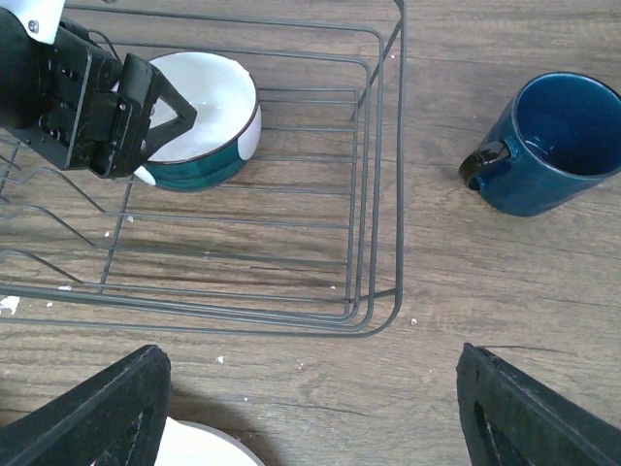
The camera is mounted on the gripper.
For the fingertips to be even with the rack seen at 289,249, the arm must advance 21 centimetres.
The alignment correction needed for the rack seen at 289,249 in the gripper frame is 2 centimetres to the left and 8 centimetres down.
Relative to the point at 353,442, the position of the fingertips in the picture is higher.
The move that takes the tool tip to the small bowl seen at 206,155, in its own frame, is 7 centimetres to the left, 1 centimetre up and 18 centimetres forward.
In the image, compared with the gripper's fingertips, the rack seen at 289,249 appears higher.
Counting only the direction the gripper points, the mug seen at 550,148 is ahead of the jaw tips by 27 centimetres.
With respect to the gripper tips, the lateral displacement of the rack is 2 centimetres to the left.
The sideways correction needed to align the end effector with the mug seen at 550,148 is 21 centimetres to the right.
